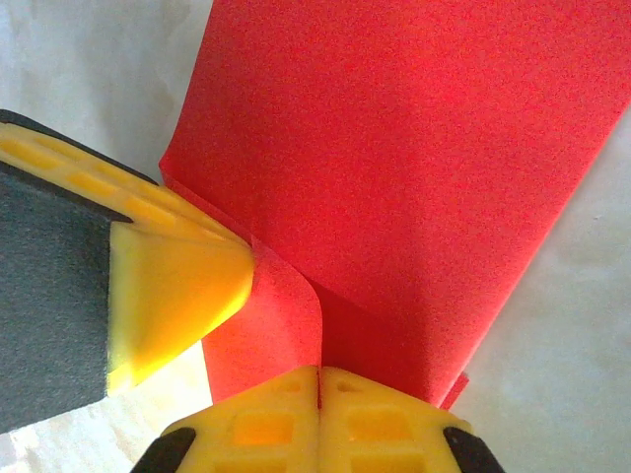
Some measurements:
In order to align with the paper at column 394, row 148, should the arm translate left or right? right
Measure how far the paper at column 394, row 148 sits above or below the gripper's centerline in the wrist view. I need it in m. 0.055 up
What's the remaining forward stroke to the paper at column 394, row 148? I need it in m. 0.013
